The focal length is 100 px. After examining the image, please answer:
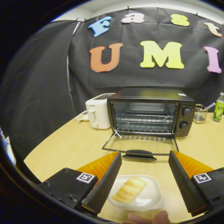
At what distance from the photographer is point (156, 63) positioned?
24.77 inches

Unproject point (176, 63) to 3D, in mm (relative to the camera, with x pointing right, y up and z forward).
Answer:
(440, 439, 570)

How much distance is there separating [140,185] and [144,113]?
16.16 inches

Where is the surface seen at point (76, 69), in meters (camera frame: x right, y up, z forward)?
(-0.370, 0.451, 0.847)

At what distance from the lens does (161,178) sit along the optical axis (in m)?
0.191

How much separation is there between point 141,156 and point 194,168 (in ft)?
0.755

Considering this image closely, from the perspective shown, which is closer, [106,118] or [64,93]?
[106,118]

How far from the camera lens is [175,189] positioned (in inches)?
5.60

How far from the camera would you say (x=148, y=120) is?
1.449 ft

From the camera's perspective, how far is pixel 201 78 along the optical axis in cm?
51.0

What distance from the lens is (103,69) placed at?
0.779 meters

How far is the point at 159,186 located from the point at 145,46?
945 mm

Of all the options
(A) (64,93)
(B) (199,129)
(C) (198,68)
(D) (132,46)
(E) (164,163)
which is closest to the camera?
(E) (164,163)

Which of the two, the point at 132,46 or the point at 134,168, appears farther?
the point at 132,46

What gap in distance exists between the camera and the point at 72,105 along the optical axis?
3.228 ft

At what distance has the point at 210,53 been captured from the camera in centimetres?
39.4

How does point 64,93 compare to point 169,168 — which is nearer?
point 169,168

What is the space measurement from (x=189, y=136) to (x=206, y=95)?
54.5 cm

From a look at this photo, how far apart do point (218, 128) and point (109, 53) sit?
96.8 centimetres

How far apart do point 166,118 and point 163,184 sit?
0.342m

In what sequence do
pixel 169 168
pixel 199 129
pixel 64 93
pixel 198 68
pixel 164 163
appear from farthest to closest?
1. pixel 64 93
2. pixel 198 68
3. pixel 199 129
4. pixel 164 163
5. pixel 169 168

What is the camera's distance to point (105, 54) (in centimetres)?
74.1

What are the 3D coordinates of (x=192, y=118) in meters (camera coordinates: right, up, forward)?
(0.270, -0.023, 0.266)
